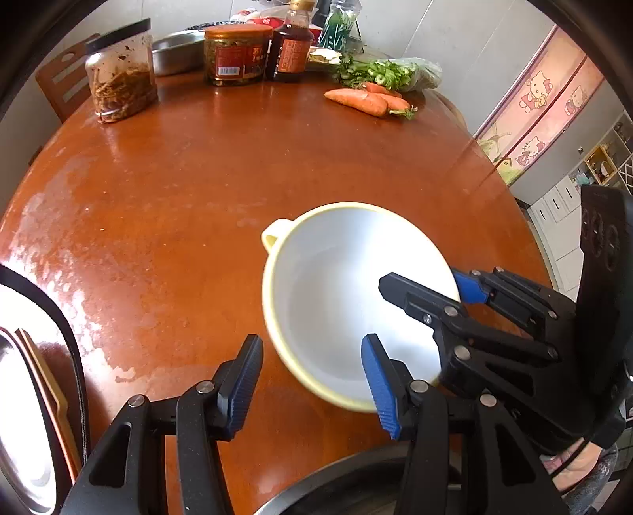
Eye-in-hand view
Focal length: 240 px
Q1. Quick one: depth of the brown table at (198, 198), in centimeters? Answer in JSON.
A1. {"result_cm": 16.9}

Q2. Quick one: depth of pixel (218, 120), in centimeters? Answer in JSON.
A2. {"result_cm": 21.6}

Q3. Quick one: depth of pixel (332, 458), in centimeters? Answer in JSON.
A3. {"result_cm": 11.8}

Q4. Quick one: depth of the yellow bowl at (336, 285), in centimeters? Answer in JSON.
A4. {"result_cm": 15.0}

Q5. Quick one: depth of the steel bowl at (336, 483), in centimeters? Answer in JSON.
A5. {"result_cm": 8.0}

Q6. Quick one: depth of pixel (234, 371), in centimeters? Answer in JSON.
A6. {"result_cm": 8.7}

